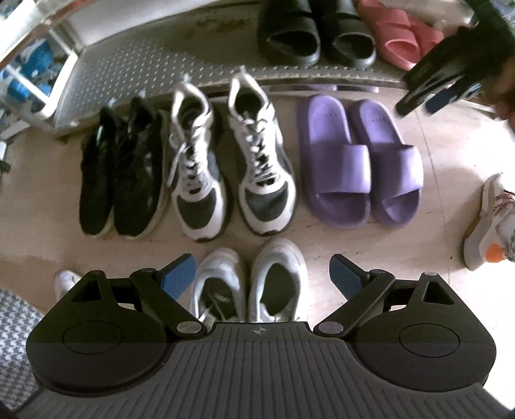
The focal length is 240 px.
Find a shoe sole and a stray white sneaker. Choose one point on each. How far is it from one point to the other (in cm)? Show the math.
Shoe sole: at (163, 194), depth ≈ 39.0 cm
Stray white sneaker: at (277, 297), depth ≈ 30.4 cm
Difference across the image ≈ 23.9 cm
Depth difference = 39.0 − 30.4 = 8.6 cm
Straight-line distance = √(difference across the image² + depth difference²) = √(23.9² + 8.6²) = 25.4 cm
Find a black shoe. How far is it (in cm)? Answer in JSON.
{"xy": [142, 154], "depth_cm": 34.3}
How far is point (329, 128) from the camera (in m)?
0.401
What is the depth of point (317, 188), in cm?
36.5
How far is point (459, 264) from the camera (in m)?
0.361
